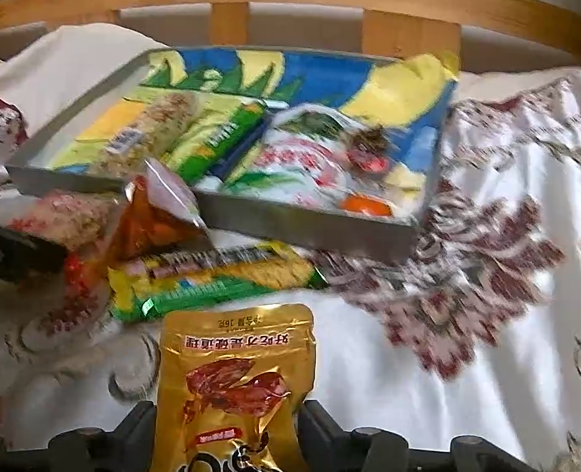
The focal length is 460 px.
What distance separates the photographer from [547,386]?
17.3 cm

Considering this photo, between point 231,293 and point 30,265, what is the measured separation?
0.107 metres

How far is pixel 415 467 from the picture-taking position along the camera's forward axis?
3.29 inches

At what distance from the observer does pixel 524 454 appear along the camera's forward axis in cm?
14.3

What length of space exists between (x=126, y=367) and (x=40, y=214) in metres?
0.179

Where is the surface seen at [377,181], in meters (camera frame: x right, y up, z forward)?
(0.059, 0.038, 0.312)

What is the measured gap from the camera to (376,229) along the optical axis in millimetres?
266

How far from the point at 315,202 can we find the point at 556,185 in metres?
0.173

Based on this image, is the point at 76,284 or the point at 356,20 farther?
the point at 356,20

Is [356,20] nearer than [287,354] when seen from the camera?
No

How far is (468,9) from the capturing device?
0.478 meters

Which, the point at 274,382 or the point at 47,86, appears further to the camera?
the point at 47,86

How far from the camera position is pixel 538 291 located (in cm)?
21.4

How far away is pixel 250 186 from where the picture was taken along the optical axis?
1.047ft

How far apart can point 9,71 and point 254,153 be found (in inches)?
14.12

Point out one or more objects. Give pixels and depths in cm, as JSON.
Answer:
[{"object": "tray", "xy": [286, 229], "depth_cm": 29.0}, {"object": "gold snack pouch", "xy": [232, 413], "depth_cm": 13.5}]

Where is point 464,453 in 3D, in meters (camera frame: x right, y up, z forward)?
(0.036, -0.042, 0.081)

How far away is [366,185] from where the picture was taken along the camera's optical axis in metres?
0.297
